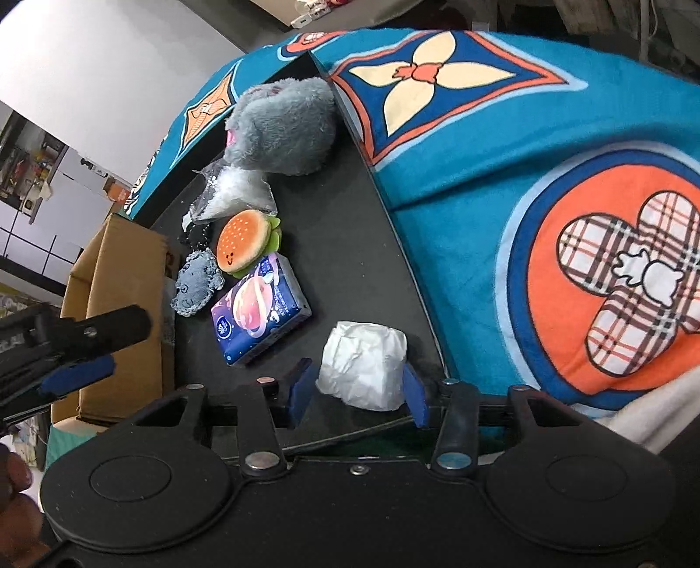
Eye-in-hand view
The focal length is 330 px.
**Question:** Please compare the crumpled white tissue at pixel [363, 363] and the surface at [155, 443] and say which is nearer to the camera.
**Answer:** the surface at [155, 443]

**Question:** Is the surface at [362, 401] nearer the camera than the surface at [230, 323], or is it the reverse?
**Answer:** the surface at [362, 401]

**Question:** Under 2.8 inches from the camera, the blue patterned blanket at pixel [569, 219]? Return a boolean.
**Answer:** false

